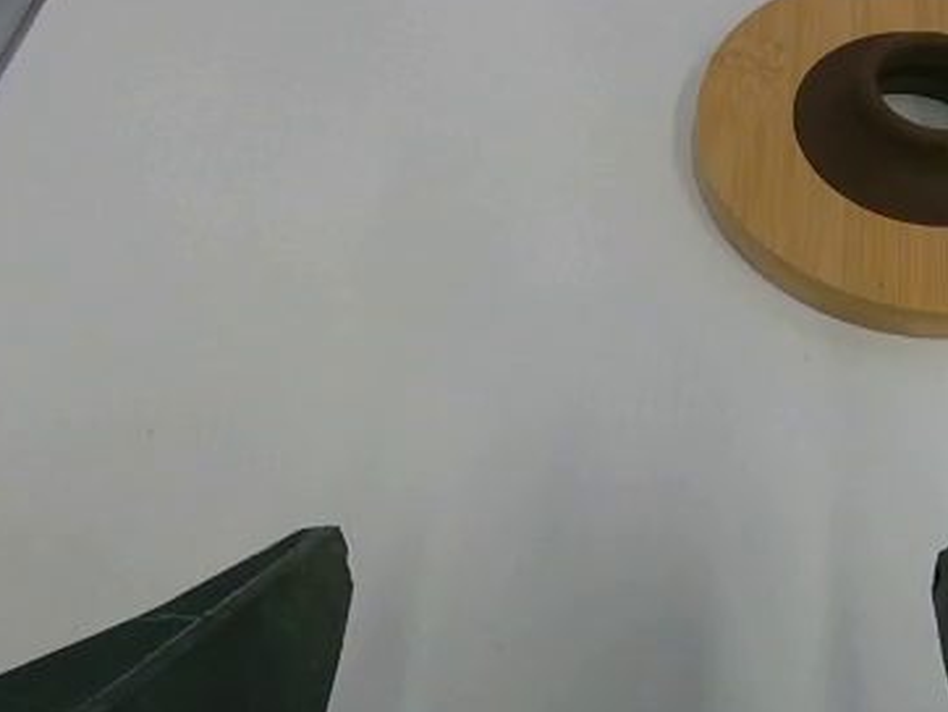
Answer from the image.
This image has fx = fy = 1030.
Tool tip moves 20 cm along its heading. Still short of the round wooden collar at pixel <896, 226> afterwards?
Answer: No.
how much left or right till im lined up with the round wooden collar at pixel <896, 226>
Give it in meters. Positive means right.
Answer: 0.065
